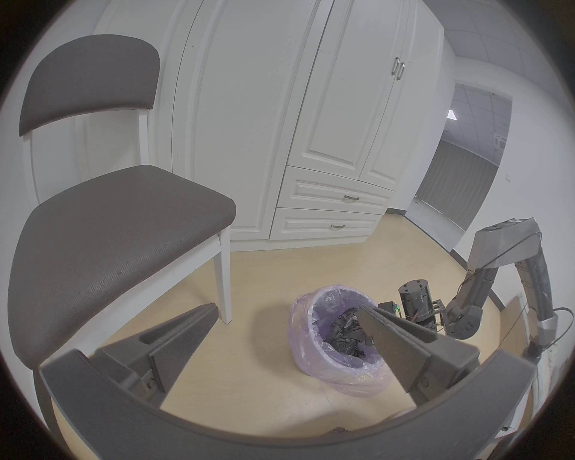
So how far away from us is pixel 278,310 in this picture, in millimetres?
555 millimetres
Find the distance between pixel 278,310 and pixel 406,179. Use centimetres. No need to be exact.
225 centimetres
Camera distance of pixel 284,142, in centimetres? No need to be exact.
50 centimetres
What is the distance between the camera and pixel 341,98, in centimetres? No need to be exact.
45 centimetres
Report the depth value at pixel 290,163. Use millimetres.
561 millimetres
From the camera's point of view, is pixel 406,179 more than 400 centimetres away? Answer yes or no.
no
